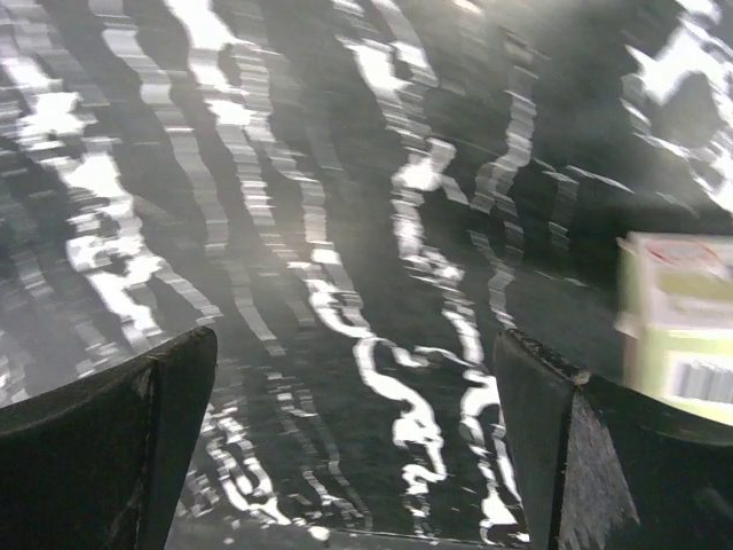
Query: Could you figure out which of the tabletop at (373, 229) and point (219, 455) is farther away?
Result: Point (219, 455) sits farther back.
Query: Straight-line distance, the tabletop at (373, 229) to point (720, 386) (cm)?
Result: ~13 centimeters
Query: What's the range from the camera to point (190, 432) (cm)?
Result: Depth: 13 centimeters.
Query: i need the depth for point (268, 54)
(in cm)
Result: Close to 18 centimeters.
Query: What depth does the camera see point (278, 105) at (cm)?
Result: Roughly 19 centimeters from the viewpoint.
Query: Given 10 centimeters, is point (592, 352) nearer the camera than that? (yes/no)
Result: no
